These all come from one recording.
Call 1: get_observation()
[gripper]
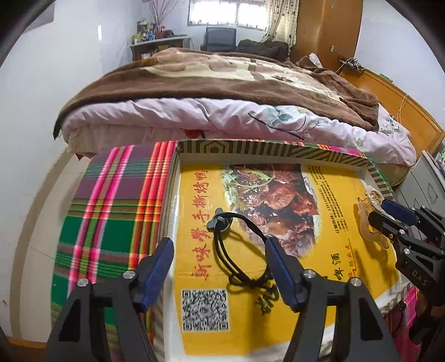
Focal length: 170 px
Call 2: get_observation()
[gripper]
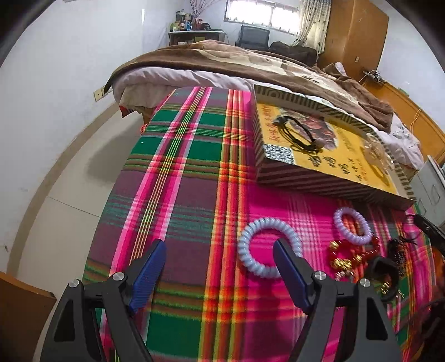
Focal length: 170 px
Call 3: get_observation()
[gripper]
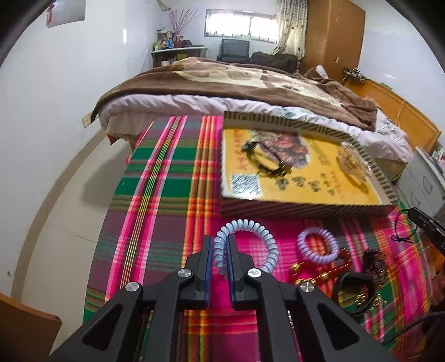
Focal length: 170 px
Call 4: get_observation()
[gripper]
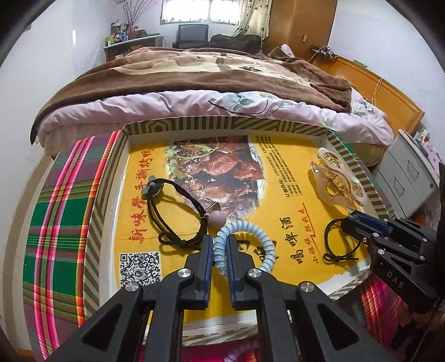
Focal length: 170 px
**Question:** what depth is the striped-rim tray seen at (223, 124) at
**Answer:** 221 mm

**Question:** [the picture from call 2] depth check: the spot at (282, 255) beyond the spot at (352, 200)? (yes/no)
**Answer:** no

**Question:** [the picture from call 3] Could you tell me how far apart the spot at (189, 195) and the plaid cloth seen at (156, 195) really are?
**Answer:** 44 mm

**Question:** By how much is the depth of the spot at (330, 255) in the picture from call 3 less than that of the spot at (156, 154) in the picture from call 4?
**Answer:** 56 mm

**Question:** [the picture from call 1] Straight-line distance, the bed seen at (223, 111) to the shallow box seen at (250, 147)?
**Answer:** 298 mm

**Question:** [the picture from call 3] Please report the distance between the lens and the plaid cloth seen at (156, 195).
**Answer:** 211 mm

